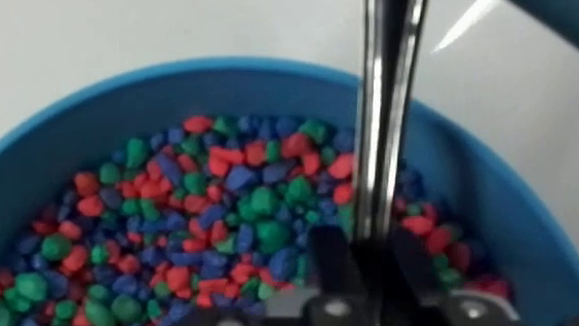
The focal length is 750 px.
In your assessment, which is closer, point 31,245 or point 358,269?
point 358,269

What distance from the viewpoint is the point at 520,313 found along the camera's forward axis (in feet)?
0.64

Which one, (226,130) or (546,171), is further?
(546,171)

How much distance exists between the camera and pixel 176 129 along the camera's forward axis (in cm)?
20.3

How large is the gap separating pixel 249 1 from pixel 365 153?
103 millimetres

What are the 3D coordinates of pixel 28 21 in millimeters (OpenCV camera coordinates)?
(-84, -45, 238)

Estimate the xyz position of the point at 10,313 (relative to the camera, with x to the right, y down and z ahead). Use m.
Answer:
(-0.080, 0.043, 0.209)

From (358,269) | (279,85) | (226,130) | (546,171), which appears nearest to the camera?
(358,269)

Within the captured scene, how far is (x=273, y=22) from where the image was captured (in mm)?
237

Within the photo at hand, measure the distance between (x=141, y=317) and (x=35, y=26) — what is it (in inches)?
3.95

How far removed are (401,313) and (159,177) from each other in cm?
8.2

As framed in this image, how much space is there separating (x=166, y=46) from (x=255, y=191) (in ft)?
0.21

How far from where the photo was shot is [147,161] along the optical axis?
0.21 m

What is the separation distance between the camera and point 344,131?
0.20m

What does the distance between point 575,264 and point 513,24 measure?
0.09m

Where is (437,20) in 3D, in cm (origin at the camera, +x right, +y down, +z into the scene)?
(4.4, -4.3, 23.7)

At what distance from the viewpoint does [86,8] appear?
238 millimetres

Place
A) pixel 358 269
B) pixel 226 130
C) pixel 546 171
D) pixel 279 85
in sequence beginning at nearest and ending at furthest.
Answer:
pixel 358 269 < pixel 279 85 < pixel 226 130 < pixel 546 171

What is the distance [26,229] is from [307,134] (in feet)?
0.28

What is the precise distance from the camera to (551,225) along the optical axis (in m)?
0.17

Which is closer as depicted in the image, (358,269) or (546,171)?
(358,269)

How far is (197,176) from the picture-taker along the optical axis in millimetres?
204

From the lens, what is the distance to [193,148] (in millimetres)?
205
